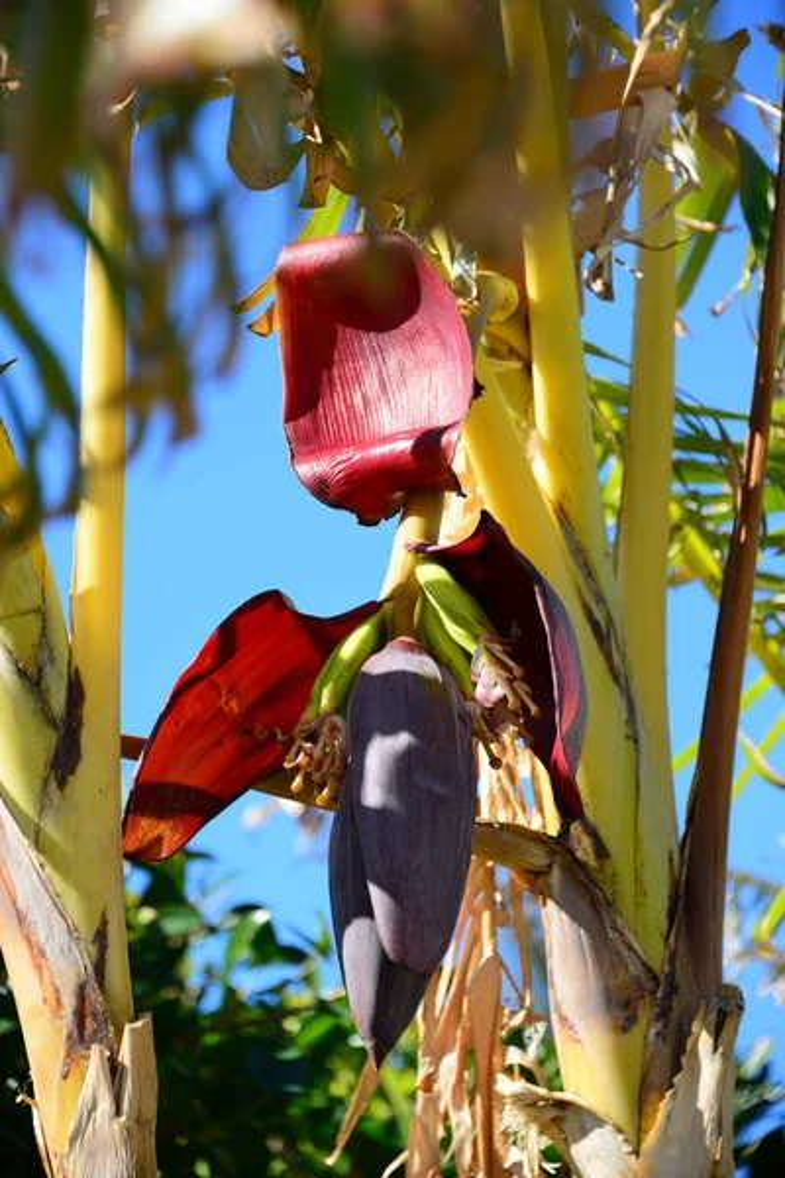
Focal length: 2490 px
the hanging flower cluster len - 0.5m
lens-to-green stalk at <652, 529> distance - 2.0m
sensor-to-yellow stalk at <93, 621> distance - 1.7m
